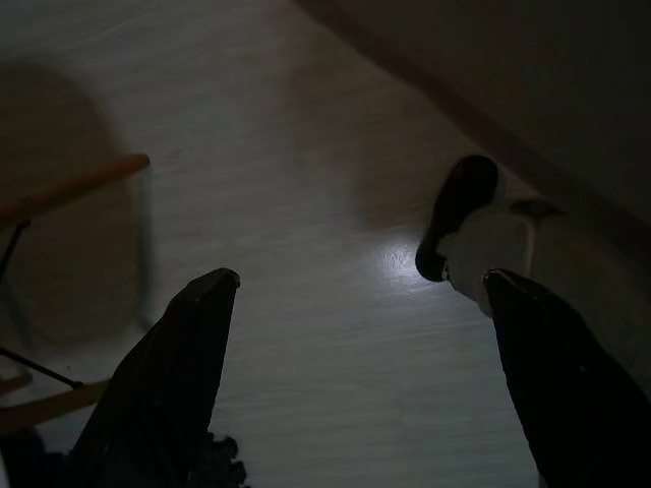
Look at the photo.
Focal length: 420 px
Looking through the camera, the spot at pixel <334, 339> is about 66.2 cm away.
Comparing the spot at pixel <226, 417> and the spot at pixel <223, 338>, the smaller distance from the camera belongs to the spot at pixel <223, 338>.
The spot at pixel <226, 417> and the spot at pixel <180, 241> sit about 31.9 cm from each other.
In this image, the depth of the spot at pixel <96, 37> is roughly 64.3 cm.
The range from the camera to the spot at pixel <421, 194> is 61.1 cm.
